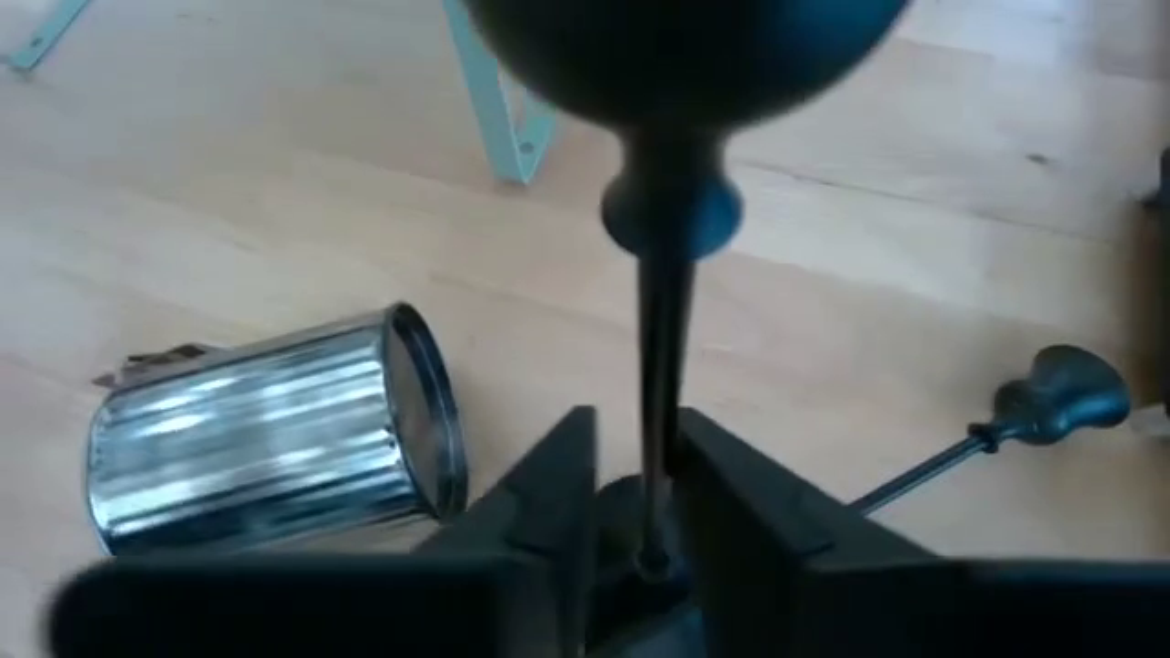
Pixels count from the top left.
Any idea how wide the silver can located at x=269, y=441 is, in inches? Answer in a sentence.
Width-wise, the silver can located at x=269, y=441 comes in at 2.3 in.

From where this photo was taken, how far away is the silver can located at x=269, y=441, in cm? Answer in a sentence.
The camera sees the silver can located at x=269, y=441 at a depth of 16.4 cm.

